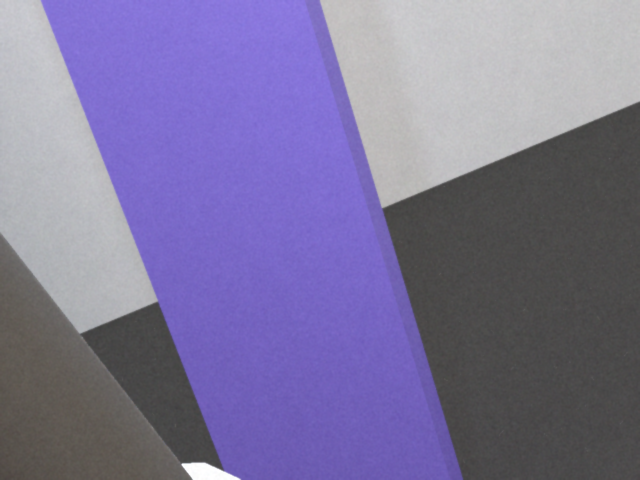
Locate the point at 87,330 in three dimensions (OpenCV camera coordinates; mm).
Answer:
(-472, 184, 2596)

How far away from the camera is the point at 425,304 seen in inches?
89.69

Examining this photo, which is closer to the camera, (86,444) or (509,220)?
(86,444)

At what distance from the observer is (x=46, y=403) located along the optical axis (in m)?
0.309

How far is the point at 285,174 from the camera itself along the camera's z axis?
4.279ft

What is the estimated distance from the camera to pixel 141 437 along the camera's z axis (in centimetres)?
33.1

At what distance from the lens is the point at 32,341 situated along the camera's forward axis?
30.7 centimetres

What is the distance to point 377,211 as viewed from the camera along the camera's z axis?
1330mm

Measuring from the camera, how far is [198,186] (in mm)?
1335

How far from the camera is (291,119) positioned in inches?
50.14

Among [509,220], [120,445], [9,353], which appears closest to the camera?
[9,353]

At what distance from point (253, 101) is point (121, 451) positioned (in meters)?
0.970

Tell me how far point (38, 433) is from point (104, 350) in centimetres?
221.6

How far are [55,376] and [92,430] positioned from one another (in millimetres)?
17

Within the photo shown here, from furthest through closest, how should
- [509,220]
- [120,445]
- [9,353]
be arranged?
[509,220] > [120,445] > [9,353]

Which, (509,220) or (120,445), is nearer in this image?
(120,445)

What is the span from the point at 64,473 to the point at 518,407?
1644mm

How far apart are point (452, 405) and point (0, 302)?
5.582 ft

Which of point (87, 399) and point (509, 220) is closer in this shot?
point (87, 399)

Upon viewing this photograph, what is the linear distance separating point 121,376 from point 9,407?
209.8 centimetres

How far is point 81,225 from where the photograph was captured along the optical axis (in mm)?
2523

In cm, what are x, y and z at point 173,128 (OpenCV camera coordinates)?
(-15.0, -11.4, 131.0)

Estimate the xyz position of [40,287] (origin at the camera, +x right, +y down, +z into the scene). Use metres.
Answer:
(-0.070, 0.012, 0.319)
